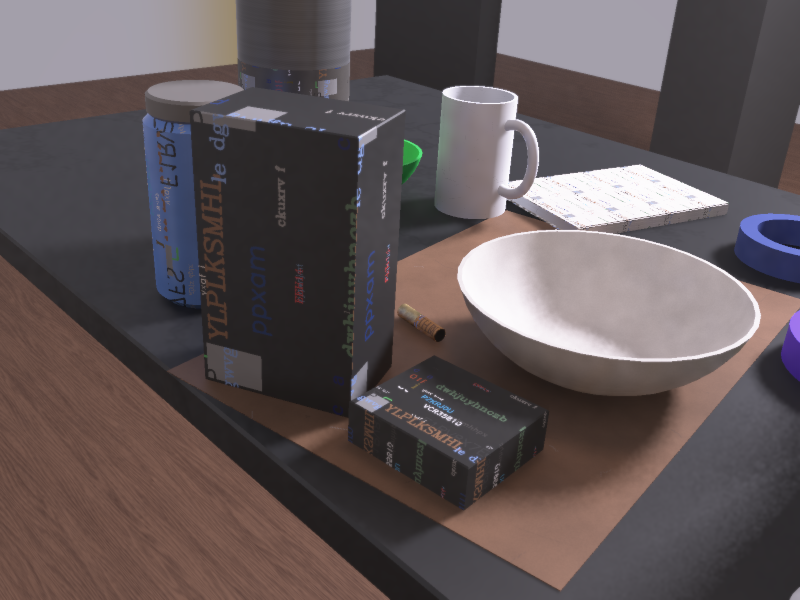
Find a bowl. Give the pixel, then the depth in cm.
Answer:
[606,310], 62.8 cm

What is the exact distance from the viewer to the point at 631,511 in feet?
1.46

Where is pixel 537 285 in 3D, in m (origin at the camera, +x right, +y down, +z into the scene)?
(0.102, -0.011, 0.632)

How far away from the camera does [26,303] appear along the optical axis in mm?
2459

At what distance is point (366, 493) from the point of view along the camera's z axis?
446mm

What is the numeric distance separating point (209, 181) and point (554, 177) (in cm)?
50.5

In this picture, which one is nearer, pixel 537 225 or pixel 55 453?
pixel 537 225

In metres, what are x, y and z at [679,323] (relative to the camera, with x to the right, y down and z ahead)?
(0.196, 0.016, 0.598)

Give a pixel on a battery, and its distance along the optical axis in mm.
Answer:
(421, 322), 598 mm

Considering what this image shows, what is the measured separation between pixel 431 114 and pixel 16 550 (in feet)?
3.71

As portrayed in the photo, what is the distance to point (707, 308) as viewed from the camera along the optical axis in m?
0.59

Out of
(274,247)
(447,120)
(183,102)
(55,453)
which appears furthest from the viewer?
(55,453)

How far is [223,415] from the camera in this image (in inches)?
19.82

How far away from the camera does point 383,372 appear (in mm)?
545

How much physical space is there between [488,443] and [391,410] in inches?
2.25

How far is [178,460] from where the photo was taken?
6.082 feet

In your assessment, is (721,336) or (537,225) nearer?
(721,336)

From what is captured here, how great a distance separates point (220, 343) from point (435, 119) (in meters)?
0.69

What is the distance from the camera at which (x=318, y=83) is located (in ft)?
2.11
